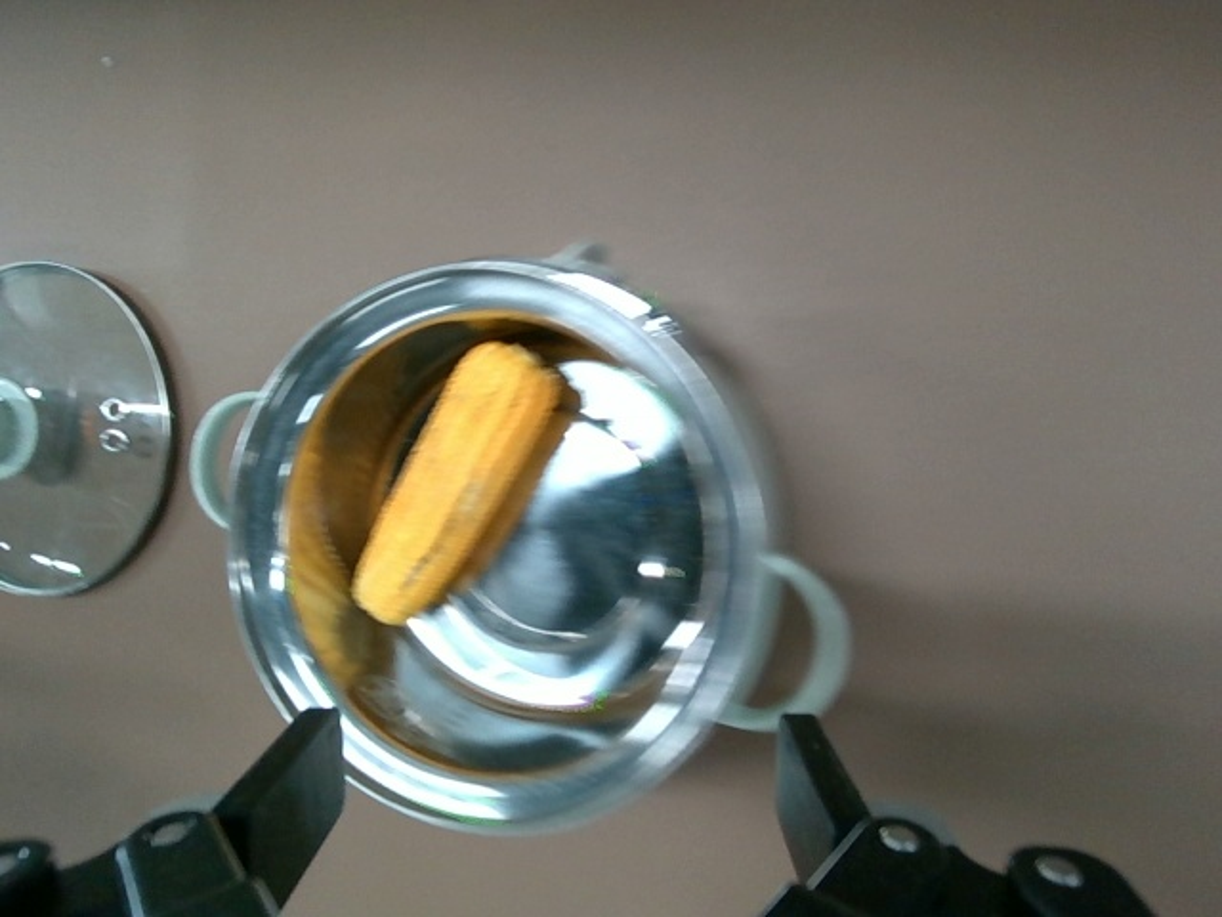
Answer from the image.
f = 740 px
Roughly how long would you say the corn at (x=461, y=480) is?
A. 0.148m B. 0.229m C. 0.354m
A. 0.148m

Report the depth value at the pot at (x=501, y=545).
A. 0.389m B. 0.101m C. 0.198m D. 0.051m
A. 0.389m

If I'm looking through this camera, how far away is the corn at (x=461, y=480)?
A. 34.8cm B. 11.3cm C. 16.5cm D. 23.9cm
A. 34.8cm

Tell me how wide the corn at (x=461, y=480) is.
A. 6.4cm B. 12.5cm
A. 6.4cm

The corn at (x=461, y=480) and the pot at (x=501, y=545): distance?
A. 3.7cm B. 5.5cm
B. 5.5cm

